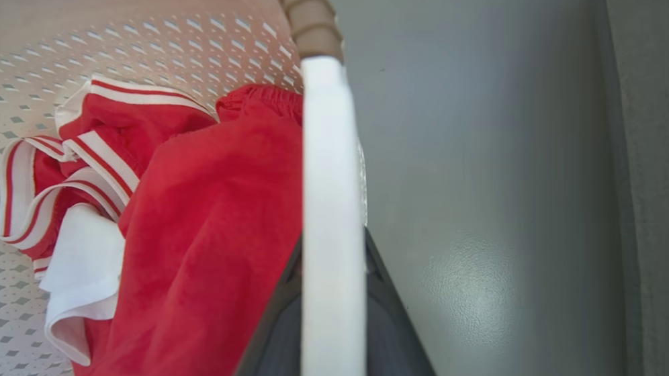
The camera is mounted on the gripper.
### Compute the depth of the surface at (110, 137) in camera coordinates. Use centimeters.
19.1 centimeters or so.

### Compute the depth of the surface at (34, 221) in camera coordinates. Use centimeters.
19.9 centimeters or so.

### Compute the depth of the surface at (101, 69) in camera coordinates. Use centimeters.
20.2 centimeters or so.

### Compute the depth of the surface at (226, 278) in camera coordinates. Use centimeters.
13.7 centimeters or so.

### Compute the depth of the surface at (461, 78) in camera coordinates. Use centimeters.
22.1 centimeters or so.

